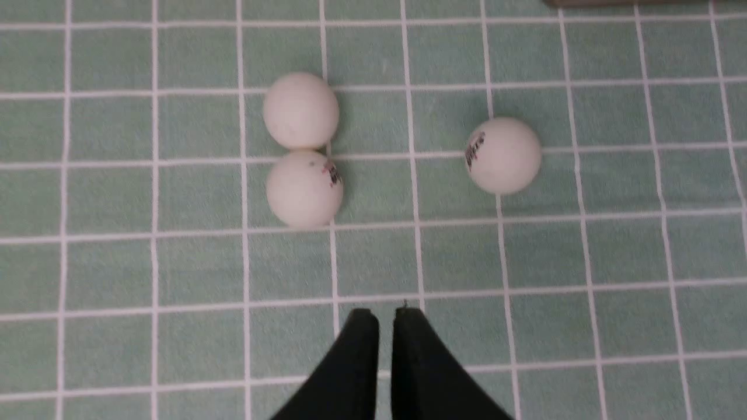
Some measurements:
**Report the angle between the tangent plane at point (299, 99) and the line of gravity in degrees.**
Approx. 86 deg.

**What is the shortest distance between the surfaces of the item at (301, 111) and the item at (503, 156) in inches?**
Approx. 2.7 inches.

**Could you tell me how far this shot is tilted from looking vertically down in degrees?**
Approx. 10 deg.

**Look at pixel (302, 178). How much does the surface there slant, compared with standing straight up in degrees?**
Approx. 83 deg.

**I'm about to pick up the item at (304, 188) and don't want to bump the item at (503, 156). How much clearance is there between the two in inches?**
Approx. 2.6 inches.

